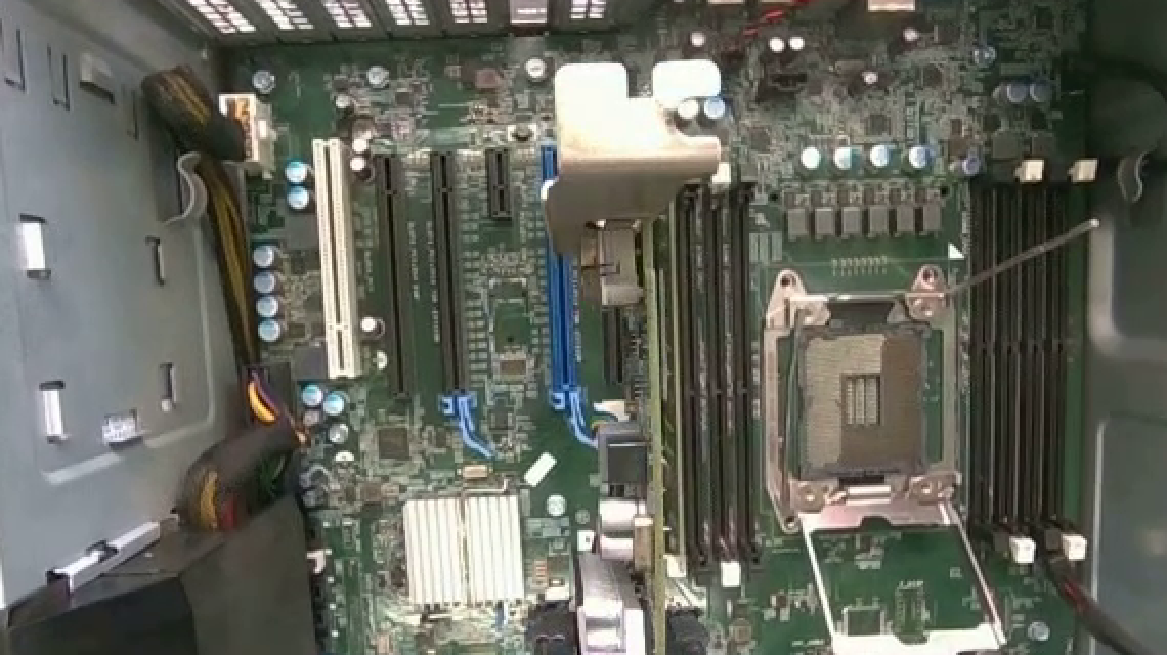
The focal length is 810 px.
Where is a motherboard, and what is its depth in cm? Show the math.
Location: (781, 326)
Endpoints: (263, 337), (1080, 348)
Size in pixels = √((1080 - 263)² + (348 - 337)²) = 817 px
Real size ≈ 31.7 cm
Distance from the camera = focal length · real size / size in pixels = 810 · 31.7 / 817 = 31.4 cm
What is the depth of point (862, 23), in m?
0.28
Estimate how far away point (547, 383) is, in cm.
31.0
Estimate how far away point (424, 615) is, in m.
0.32
